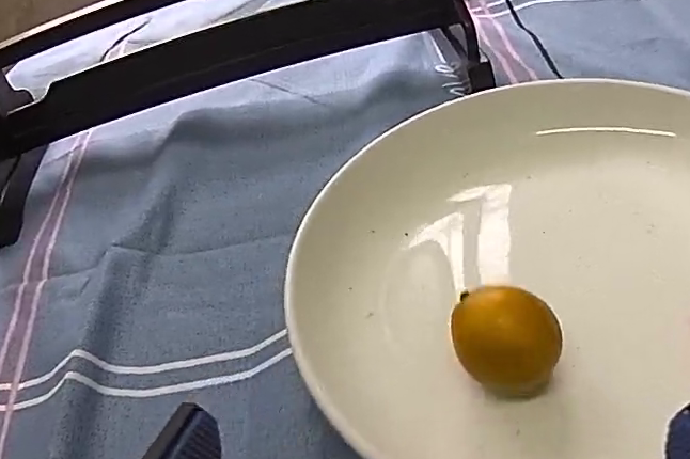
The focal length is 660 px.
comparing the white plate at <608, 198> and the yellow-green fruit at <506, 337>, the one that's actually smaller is the yellow-green fruit.
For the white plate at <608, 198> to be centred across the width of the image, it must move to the left.
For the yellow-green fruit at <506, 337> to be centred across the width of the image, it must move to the left.
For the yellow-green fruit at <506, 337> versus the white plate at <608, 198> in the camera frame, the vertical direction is down.
